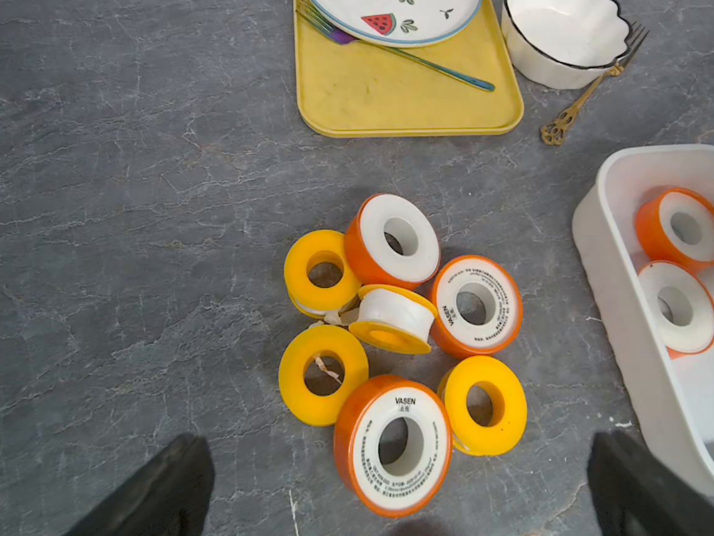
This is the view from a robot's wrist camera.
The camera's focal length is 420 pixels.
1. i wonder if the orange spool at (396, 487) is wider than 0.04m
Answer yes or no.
yes
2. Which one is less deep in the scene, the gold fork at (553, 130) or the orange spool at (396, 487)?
the orange spool
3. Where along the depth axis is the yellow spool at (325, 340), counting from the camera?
0.282m
